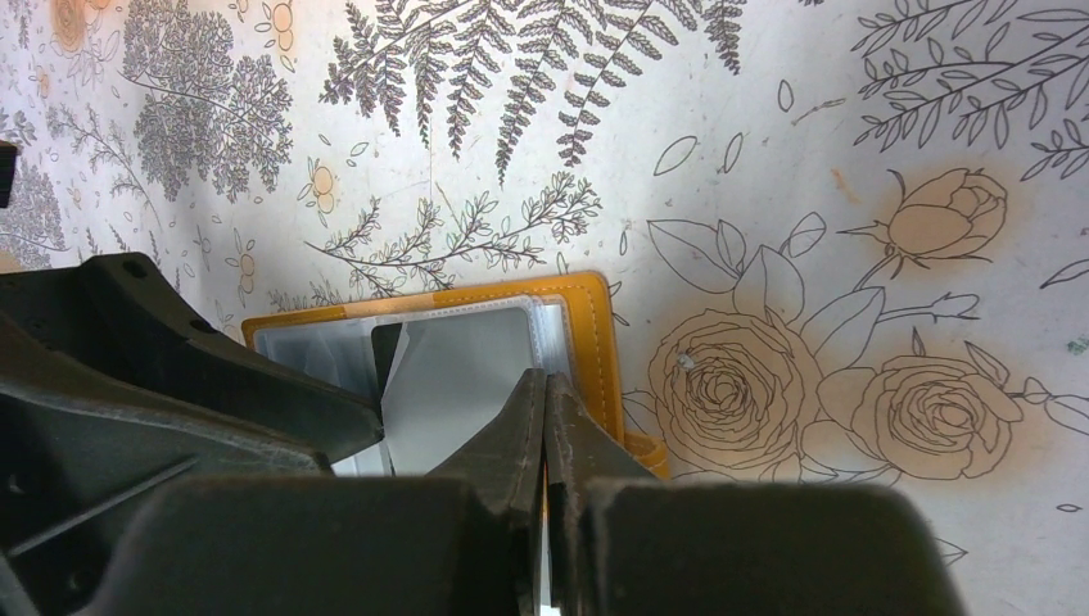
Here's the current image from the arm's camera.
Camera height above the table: 131 mm
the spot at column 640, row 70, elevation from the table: 0 mm
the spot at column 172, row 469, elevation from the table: 65 mm
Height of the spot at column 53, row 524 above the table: 84 mm
